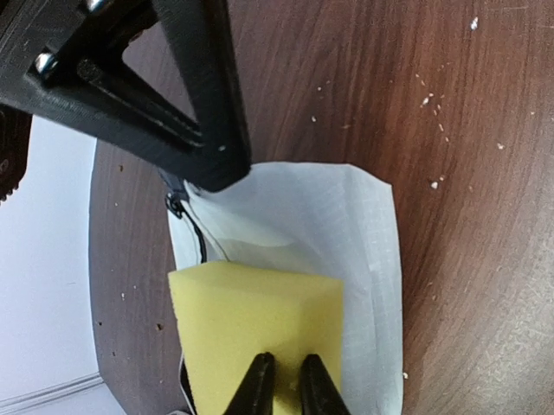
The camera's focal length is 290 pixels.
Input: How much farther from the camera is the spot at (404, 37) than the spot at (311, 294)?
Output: 6.0 centimeters
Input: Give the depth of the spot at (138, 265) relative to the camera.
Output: 34.6 centimeters
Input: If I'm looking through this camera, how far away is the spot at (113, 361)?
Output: 47.0 centimeters
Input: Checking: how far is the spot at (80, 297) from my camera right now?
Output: 51.9 centimeters
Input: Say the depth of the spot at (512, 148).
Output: 12.1 centimeters
